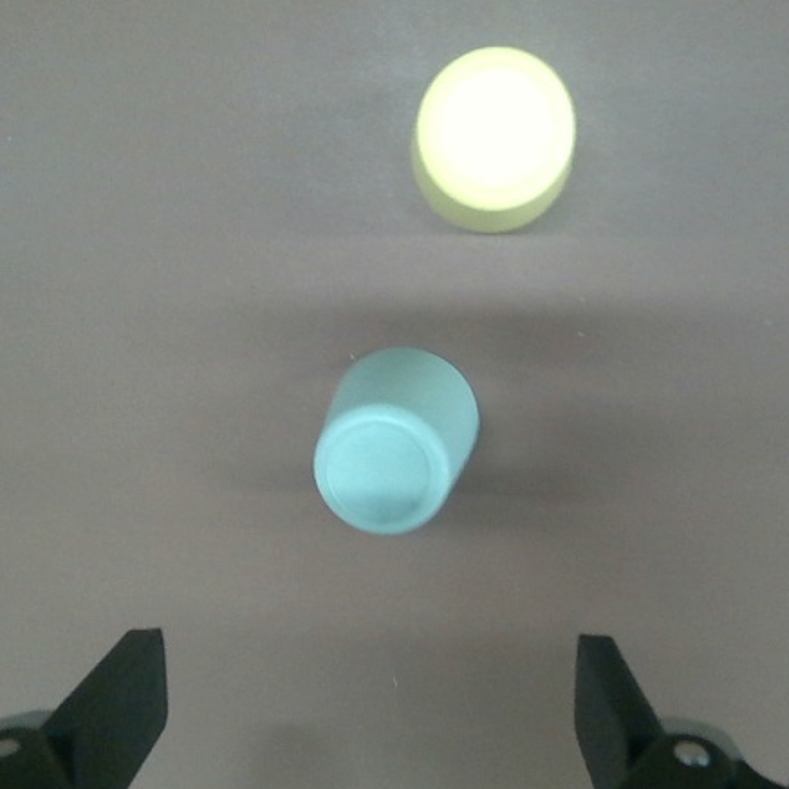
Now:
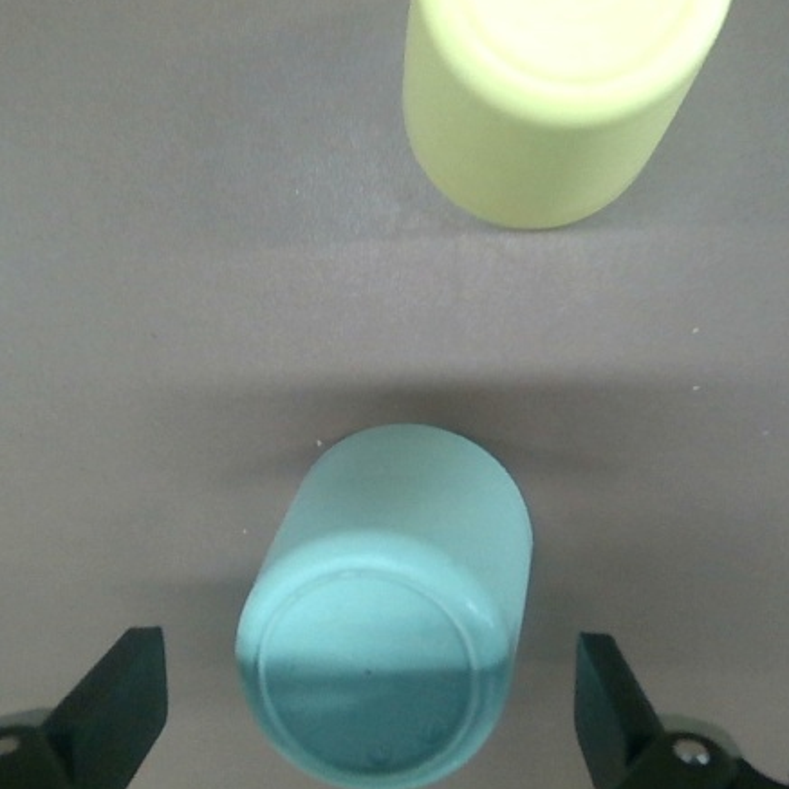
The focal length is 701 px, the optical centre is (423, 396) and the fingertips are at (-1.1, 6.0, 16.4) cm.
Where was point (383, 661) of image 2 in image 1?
[388, 471]
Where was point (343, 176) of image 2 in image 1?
[372, 195]
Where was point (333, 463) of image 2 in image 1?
[361, 369]
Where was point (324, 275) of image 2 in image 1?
[356, 253]
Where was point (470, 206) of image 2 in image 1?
[449, 215]
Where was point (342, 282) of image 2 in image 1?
[368, 258]
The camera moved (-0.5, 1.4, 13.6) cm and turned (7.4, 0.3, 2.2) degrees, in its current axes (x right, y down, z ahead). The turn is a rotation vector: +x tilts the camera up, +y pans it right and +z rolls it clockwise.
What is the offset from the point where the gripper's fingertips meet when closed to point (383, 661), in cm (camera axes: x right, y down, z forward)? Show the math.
Match in image 1: (388, 471)
Lens distortion: small
Without the rotation = (388, 471) rotated by (-7.4, -0.3, -2.2) degrees = (388, 566)
Disparity in y = 566 - 661 = -95 px
Pixels from centre = 566 - 396 = 170 px
Depth = (focal length × move down - pixels from centre × move ahead) / disparity = (701 × 1.4 - 170 × 13.6) / (-95) = (981.4 - 2312) / (-95) = -1330.6 / (-95) = 14.0 cm
Right of the camera = (x - centre x) × depth / focal length = (383 - 423) × 14.0 / 701 = -0.8 cm
Down from the camera = (y - centre y) × depth / focal length = (661 - 396) × 14.0 / 701 = 5.3 cm
Offset = (right, down, depth) - fingertips = (-0.8, 5.3, 14.0) - (-1.1, 6.0, 16.4) = (0.3, -0.7, -2.4) cm
Would the fingertips close on that exact spot? yes
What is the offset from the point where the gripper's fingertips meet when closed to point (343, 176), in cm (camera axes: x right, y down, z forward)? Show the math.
Match in image 1: (372, 195)
Lens distortion: small
Without the rotation = (372, 195) rotated by (-7.4, -0.3, -2.2) degrees = (364, 292)
Disparity in y = 292 - 176 = 116 px
Pixels from centre = 292 - 396 = -104 px
Depth = (focal length × move down - pixels from centre × move ahead) / disparity = (701 × 1.4 - (-104) × 13.6) / 116 = (981.4 - (-1414.4)) / 116 = 2395.8 / 116 = 20.7 cm
Right of the camera = (x - centre x) × depth / focal length = (343 - 423) × 20.7 / 701 = -2.4 cm
Down from the camera = (y - centre y) × depth / focal length = (176 - 396) × 20.7 / 701 = -6.5 cm
Offset = (right, down, depth) - fingertips = (-2.4, -6.5, 20.7) - (-1.1, 6.0, 16.4) = (-1.3, -12.5, 4.3) cm
Would the fingertips close on that exact spot? no
